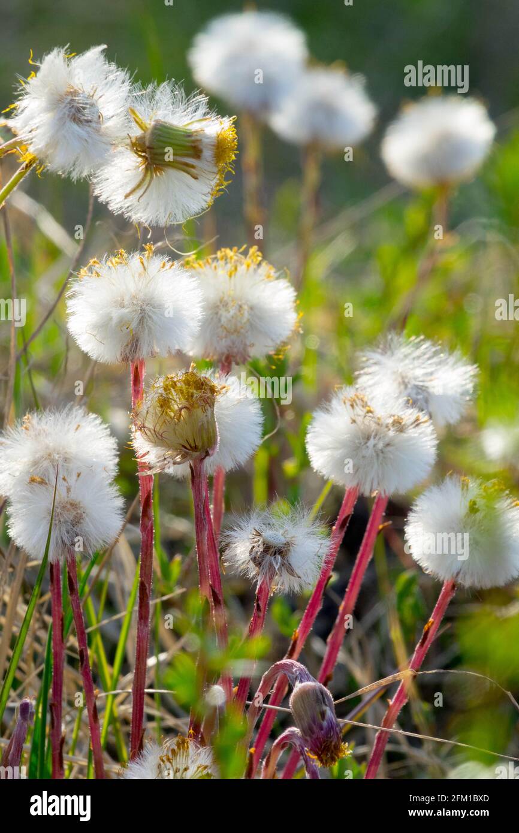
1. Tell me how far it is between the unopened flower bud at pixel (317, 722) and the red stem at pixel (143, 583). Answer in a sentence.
Measured point to point, the unopened flower bud at pixel (317, 722) and the red stem at pixel (143, 583) are 63 mm apart.
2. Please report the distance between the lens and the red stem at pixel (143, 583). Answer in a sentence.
The camera's distance to the red stem at pixel (143, 583) comes out to 365 mm.
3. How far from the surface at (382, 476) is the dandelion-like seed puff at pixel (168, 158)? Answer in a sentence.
The Euclidean distance from the dandelion-like seed puff at pixel (168, 158) to the surface at (382, 476) measures 102 mm.
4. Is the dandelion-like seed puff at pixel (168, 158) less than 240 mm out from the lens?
No.
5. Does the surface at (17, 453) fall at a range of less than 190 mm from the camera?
No.
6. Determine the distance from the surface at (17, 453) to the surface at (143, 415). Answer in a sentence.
The surface at (17, 453) and the surface at (143, 415) are 37 mm apart.
